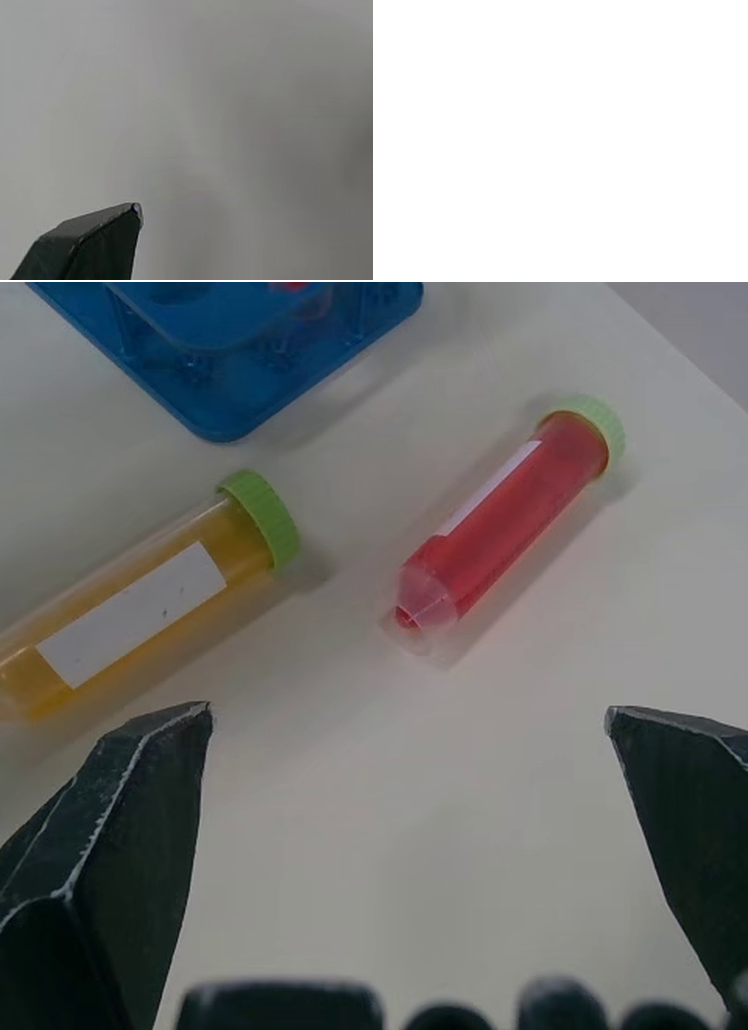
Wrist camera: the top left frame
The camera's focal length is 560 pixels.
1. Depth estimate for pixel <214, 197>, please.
16.3 centimeters
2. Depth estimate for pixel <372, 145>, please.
15.2 centimeters
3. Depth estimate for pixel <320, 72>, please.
16.8 centimeters
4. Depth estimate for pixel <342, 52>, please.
16.7 centimeters
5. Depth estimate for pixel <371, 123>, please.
15.5 centimeters
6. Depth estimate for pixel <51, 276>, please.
7.1 centimeters
